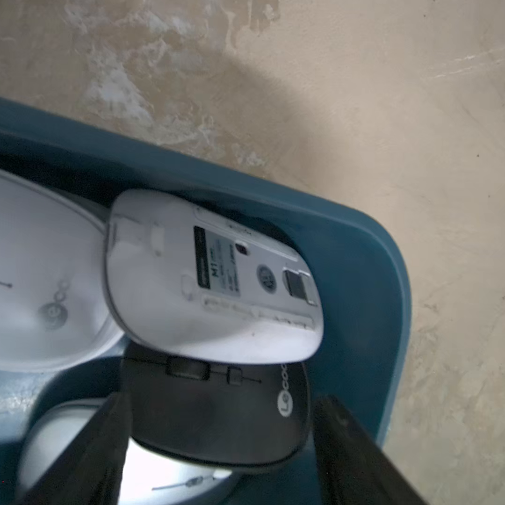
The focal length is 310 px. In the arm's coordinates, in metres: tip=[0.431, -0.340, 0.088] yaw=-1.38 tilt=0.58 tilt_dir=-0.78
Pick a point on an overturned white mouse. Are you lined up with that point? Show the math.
Overturned white mouse: at (209, 274)
Spot straight below the gripper: (192, 363)
Offset right in the image ≈ 0.004 m
Offset up in the image ≈ 0.034 m
Image right, in the arm's axes = (cos(yaw), sin(yaw)) = (cos(-1.38), sin(-1.38)) = (0.190, -0.982)
Image up, in the arm's axes = (-sin(yaw), cos(yaw)) = (0.982, 0.190)
Move = offset right × image right + offset up × image up = 0.004 × (0.190, -0.982) + 0.034 × (0.982, 0.190) = (0.034, 0.003) m
New position = tip + move = (0.431, -0.340) + (0.034, 0.003) = (0.465, -0.337) m
Distance to move = √(0.034² + 0.003²) = 0.034 m
Lined up (within 0.02 m)? 0.034 ≥ 0.02, so no
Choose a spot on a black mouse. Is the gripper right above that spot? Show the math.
Black mouse: at (213, 416)
Spot straight below the gripper: (192, 363)
Offset right in the image ≈ 0.005 m
Offset up in the image ≈ -0.019 m
Image right, in the arm's axes = (cos(yaw), sin(yaw)) = (cos(-1.38), sin(-1.38)) = (0.190, -0.982)
Image up, in the arm's axes = (-sin(yaw), cos(yaw)) = (0.982, 0.190)
Move = offset right × image right + offset up × image up = 0.005 × (0.190, -0.982) + (-0.019) × (0.982, 0.190) = (-0.018, -0.009) m
New position = tip + move = (0.431, -0.340) + (-0.018, -0.009) = (0.413, -0.349) m
Distance to move = √((-0.018)² + (-0.009)²) = 0.02012 m
Lined up (within 0.02 m)? 0.02012 ≥ 0.02, so no
